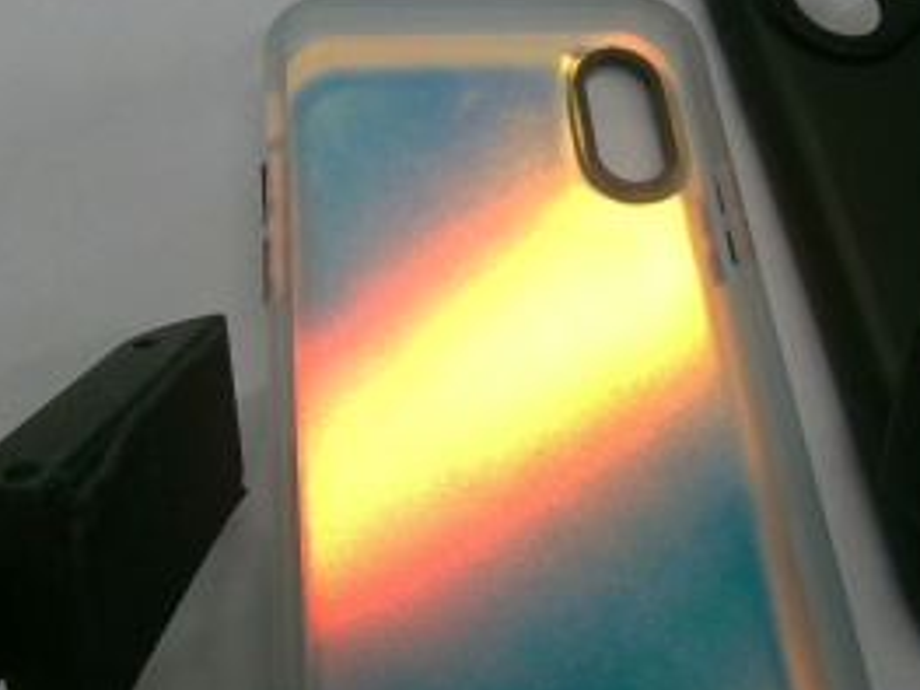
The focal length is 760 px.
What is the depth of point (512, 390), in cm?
11.4
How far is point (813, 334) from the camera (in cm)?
12.4
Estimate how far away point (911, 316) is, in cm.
11.8
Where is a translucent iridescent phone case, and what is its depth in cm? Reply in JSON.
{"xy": [561, 597], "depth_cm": 10.4}
